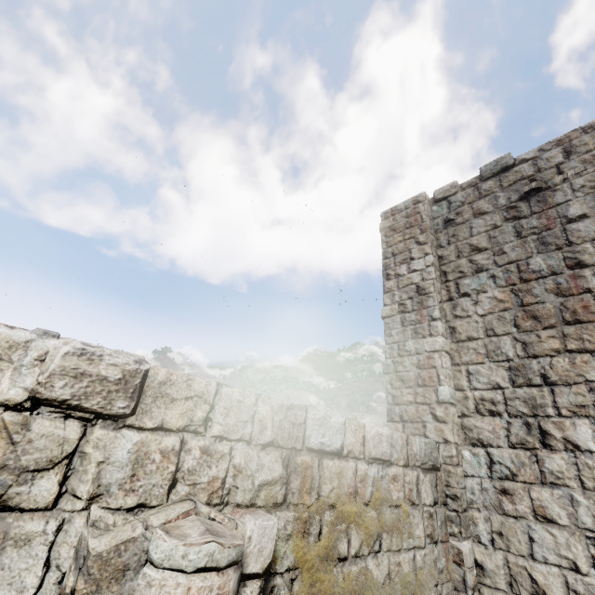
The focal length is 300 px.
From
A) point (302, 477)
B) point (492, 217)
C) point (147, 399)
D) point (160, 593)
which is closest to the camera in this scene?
point (160, 593)

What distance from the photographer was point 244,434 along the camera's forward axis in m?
2.65

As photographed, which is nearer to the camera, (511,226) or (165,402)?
(165,402)

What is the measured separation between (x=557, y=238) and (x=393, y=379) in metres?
4.06

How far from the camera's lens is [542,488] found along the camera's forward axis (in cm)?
443

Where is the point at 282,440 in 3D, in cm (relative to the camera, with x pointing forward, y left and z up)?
(292, 15, -140)

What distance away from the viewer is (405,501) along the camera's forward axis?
13.5ft

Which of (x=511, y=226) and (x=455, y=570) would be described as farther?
(x=511, y=226)

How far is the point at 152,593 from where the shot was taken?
1646mm

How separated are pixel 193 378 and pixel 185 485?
0.77 m

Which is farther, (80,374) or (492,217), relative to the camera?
(492,217)

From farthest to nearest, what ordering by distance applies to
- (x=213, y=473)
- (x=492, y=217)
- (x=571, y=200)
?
(x=492, y=217), (x=571, y=200), (x=213, y=473)

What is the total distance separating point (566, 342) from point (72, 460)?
6.51 metres

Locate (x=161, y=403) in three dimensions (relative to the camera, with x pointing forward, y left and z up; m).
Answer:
(2.24, 1.02, -0.79)

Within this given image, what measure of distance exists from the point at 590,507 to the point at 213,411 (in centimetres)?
526

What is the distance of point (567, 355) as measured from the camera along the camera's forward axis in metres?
4.78

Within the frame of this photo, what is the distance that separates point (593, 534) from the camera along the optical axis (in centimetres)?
392

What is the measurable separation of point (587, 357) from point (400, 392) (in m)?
3.03

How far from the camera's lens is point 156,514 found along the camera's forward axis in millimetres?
1913

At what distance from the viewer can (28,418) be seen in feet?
5.64

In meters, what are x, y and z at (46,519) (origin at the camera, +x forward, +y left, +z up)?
(1.67, 1.41, -1.24)

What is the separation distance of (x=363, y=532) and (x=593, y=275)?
5354 millimetres

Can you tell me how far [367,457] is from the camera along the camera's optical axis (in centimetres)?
379
